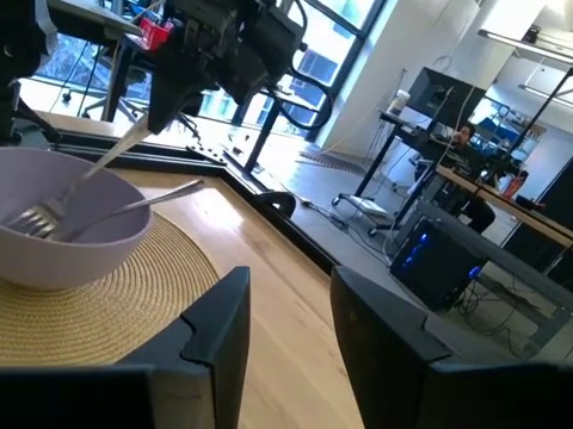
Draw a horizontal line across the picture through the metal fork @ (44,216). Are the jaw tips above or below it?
Below.

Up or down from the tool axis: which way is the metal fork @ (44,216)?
down

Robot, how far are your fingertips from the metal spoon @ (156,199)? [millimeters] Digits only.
263

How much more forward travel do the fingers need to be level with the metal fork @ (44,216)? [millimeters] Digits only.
245

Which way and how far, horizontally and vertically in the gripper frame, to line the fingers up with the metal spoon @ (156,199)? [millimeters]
102 to the left and 54 down

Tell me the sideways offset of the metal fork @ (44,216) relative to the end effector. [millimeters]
213 to the left

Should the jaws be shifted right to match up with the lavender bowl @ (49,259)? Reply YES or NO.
NO.

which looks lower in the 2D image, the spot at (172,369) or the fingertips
The spot at (172,369).

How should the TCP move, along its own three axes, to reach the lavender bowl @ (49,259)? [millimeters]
152 to the left, 64 down and 138 forward

